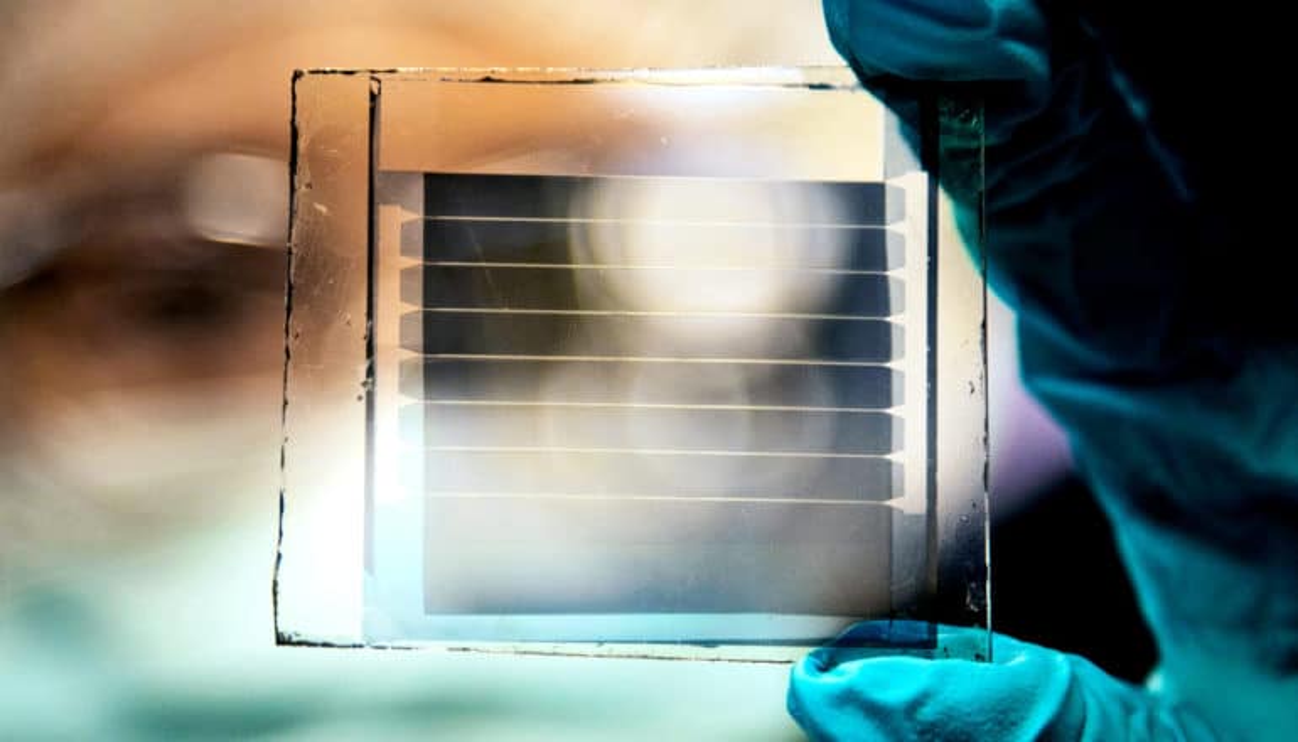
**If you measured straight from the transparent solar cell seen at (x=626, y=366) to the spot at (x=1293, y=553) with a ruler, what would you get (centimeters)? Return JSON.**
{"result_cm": 8}

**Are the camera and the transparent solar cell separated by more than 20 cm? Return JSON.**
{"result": false}

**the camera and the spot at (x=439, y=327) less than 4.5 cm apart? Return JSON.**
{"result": false}

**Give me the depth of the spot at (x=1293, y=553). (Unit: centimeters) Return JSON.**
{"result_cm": 11}

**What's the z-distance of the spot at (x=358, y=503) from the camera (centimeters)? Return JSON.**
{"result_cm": 10}

